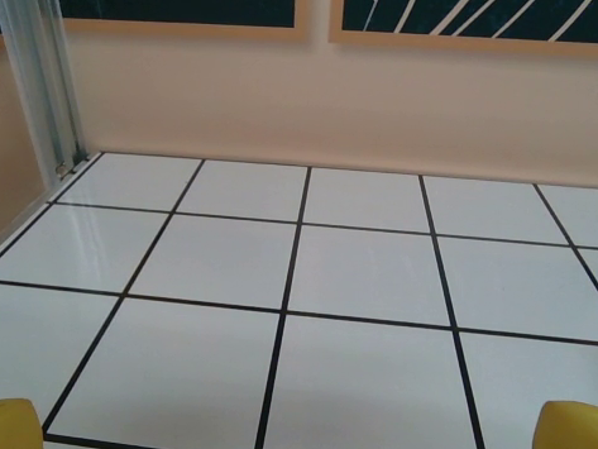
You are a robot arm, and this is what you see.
(1) Would the surface at (584, 306) be more than 29 in from the camera in this shot? (yes/no)
Solution: No.
(2) Identify the one closer to the camera: the surface at (524, 119) or the surface at (146, 310). Tell me briefly.
Solution: The surface at (146, 310) is nearer the lens.
(3) Which is further off, the surface at (535, 339) or the surface at (369, 6)? Tell me briefly.
Solution: The surface at (369, 6) is farther.
(4) What depth does the camera see the surface at (247, 67) at? Tell me briefly.
Solution: Estimated at 18.3 in.
(5) What's the camera depth reading for the surface at (119, 156)? Tell me briefly.
Solution: 18.5 in or so.
